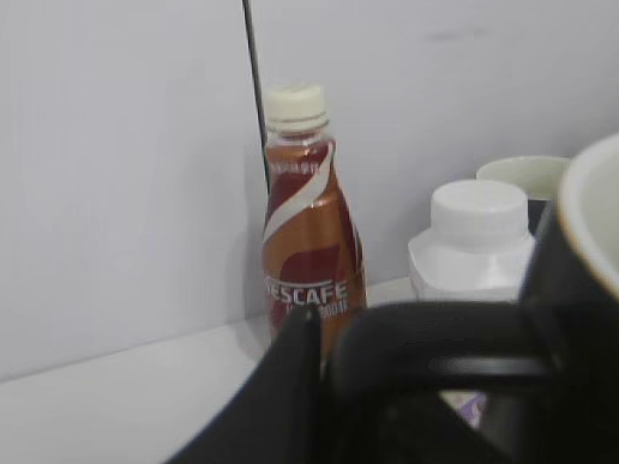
what is distance of pixel 116,378 to the camera
A: 360 mm
B: 234 mm
A
what is distance of pixel 385,245 to the camera
A: 429 mm
B: 131 mm
C: 237 mm
D: 73 mm
A
what is distance of pixel 198,43 to the camera
A: 718 mm
B: 334 mm
B
